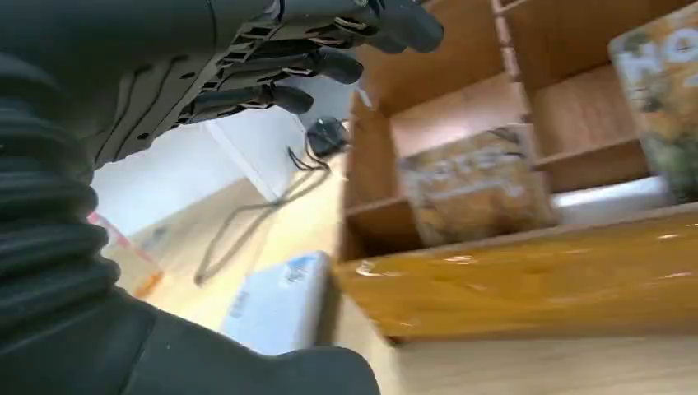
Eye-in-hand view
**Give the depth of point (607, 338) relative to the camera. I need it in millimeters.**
Maybe 172 mm.

